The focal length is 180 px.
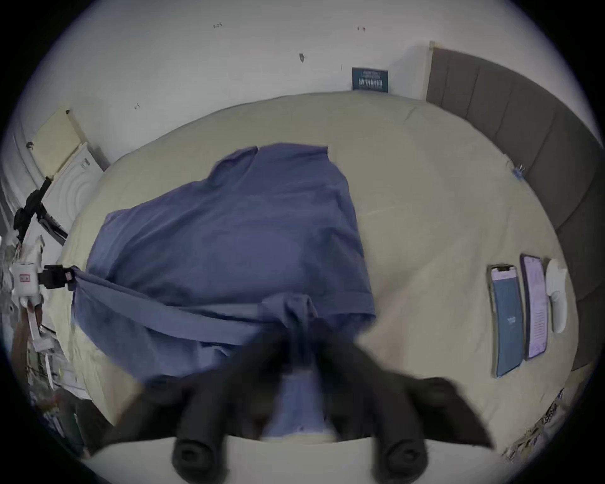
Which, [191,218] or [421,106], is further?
[421,106]

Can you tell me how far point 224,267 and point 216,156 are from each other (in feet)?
0.90

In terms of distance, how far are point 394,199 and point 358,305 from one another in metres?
0.14

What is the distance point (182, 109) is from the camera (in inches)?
25.41

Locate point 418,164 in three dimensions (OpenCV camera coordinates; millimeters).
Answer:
(187, -125, 232)

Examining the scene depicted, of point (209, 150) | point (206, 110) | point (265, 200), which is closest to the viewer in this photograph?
point (265, 200)

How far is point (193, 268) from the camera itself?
18.9 centimetres

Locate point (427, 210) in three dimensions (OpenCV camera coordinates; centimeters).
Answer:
(16.0, -4.2, 19.1)

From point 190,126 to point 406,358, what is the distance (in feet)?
3.04

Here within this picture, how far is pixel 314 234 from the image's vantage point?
0.18m

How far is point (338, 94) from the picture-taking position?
1.591 feet

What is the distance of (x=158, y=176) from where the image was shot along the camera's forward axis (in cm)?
34.8

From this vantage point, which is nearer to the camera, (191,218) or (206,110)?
(191,218)

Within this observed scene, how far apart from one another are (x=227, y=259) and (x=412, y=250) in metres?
0.20

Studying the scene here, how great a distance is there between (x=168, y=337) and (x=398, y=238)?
28.7 cm

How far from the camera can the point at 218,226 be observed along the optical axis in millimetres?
212

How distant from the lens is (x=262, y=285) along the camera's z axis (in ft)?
0.55

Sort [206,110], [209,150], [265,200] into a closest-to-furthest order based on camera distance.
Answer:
[265,200] → [209,150] → [206,110]

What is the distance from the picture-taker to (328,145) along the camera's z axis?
0.28 metres

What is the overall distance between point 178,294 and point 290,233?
0.15 meters

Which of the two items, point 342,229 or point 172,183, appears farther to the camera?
point 172,183

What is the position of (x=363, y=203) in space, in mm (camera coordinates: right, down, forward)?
(75, -48, 209)

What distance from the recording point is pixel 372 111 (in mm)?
361
